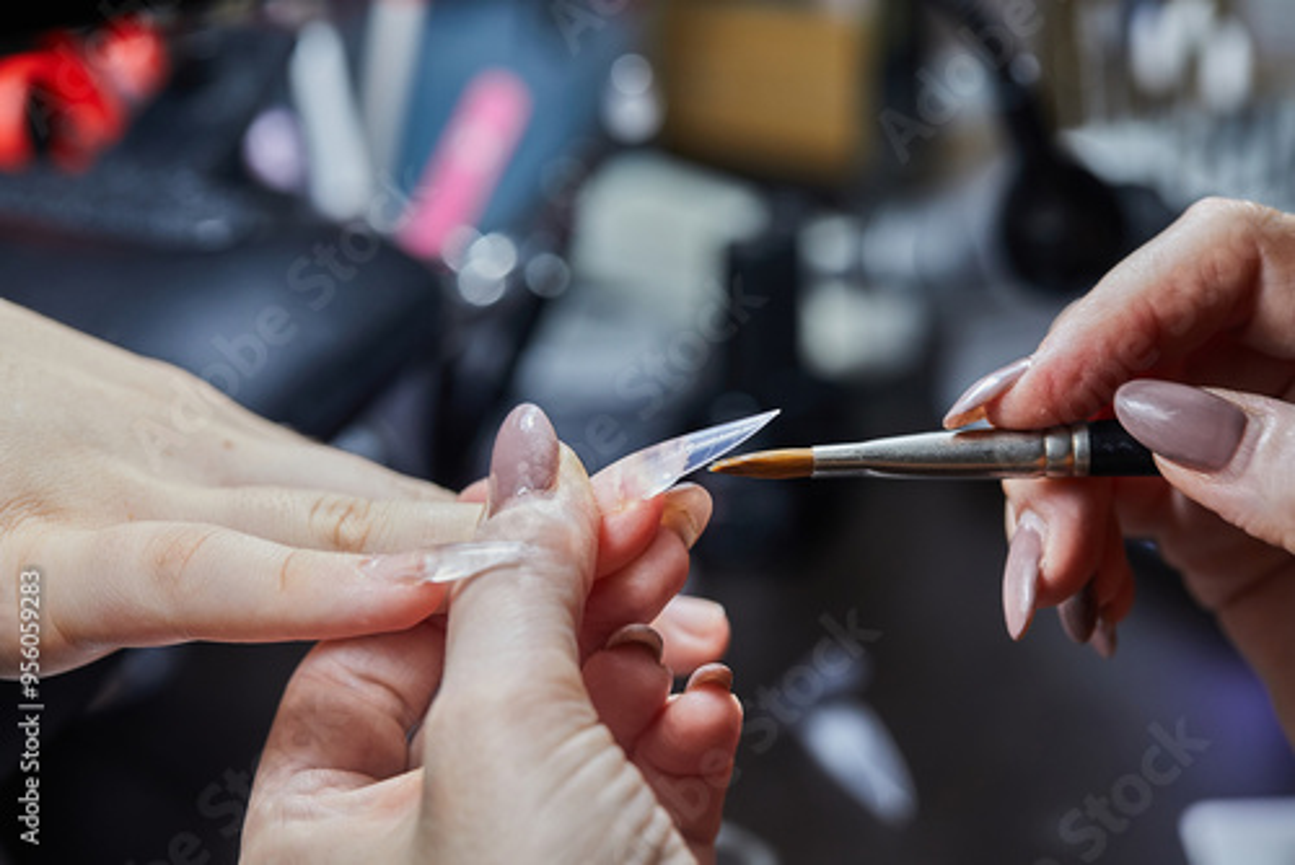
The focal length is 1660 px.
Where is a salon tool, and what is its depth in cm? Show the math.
Location: (964, 457)
Opposite edges: (710, 467), (1146, 451)
Span in pixels = √((1146 - 710)² + (467 - 451)²) = 436 px
Physical span ≈ 7.5 cm
Depth = focal length · physical span / span in pixels = 1660 · 7.5 / 436 = 28.6 cm
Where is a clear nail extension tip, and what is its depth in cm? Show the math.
Location: (677, 457)
Opposite edges: (599, 485), (778, 410)
Span in pixels = √((778 - 599)² + (485 - 410)²) = 194 px
Physical span ≈ 3.4 cm
Depth = focal length · physical span / span in pixels = 1660 · 3.4 / 194 = 29.1 cm
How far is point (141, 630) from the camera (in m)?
0.274
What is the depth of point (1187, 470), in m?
0.276
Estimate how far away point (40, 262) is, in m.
0.378
